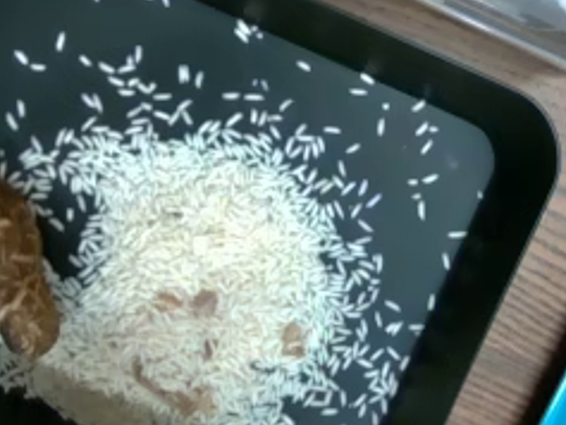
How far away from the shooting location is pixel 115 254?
0.293 m

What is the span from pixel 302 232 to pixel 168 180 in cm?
5.4

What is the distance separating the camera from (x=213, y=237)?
0.961 feet

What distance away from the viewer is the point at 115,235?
293 mm

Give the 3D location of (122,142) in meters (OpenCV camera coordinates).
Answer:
(-0.060, -0.026, 0.292)

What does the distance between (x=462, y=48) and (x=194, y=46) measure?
3.98 inches

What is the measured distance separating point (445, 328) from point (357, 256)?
0.143 feet

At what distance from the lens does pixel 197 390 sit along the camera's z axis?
295 millimetres

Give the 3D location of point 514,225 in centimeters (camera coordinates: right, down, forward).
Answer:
(8.3, 0.5, 27.7)

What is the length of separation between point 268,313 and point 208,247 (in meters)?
0.034

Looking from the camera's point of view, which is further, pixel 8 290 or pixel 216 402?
pixel 216 402

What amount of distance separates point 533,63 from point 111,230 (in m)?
0.173

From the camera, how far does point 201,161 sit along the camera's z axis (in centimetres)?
29.3

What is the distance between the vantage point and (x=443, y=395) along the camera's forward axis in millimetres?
281

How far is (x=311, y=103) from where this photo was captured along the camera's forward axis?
0.293 metres

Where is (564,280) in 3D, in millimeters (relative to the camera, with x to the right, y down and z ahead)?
(111, 27, 302)

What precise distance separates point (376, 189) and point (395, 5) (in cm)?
6.9

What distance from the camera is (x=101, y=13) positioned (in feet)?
0.954

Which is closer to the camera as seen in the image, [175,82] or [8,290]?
[8,290]

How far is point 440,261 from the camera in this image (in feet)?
0.979
